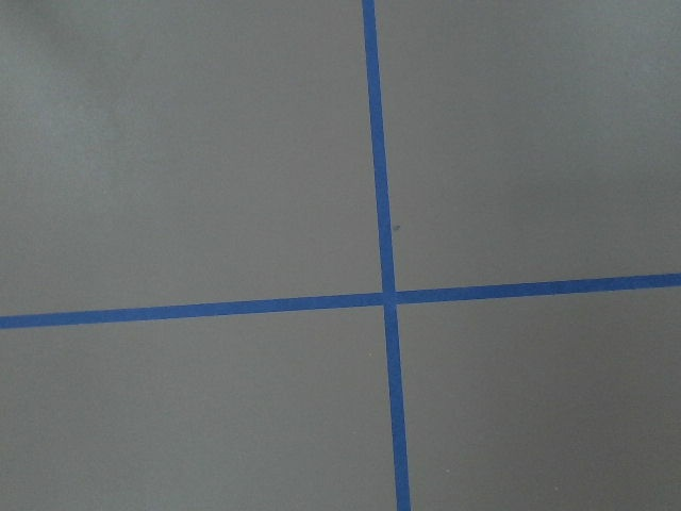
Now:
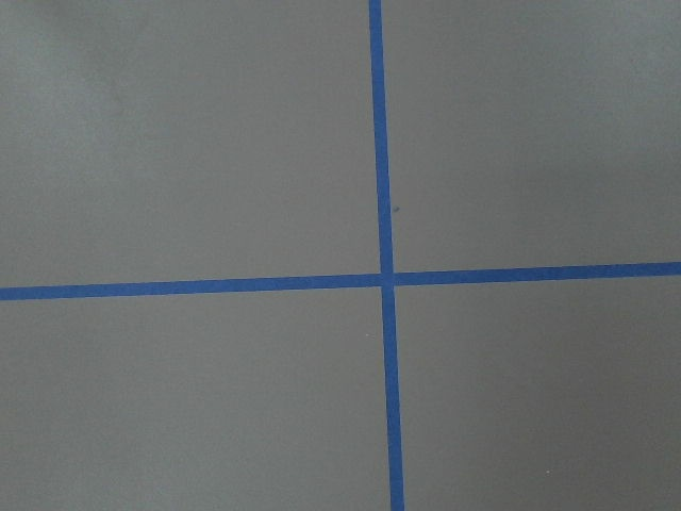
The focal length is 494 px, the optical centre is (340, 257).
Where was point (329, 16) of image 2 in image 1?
[324, 38]
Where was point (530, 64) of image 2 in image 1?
[525, 79]
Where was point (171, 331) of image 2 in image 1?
[173, 356]
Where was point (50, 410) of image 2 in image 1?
[53, 439]
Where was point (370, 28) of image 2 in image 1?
[365, 48]
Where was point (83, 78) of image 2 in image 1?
[81, 105]
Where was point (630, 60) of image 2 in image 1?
[624, 73]
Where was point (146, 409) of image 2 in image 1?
[149, 435]
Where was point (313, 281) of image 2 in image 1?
[314, 302]
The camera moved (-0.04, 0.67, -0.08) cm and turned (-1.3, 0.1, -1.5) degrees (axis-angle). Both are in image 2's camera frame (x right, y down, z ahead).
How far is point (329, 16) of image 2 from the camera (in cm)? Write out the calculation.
Match in image 1: (324, 38)
Lens distortion: small
Corrected for the turn = (324, 38) rotated by (1.3, -0.1, 1.5) degrees = (329, 24)
Shift in y = 24 - 16 = 8 px, too small to triangulate
Depth: about 40.4 cm
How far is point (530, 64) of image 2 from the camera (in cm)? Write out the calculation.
Match in image 1: (525, 79)
Lens distortion: small
Corrected for the turn = (525, 79) rotated by (1.3, -0.1, 1.5) degrees = (530, 71)
Shift in y = 71 - 64 = 7 px, too small to triangulate
Depth: about 39.4 cm
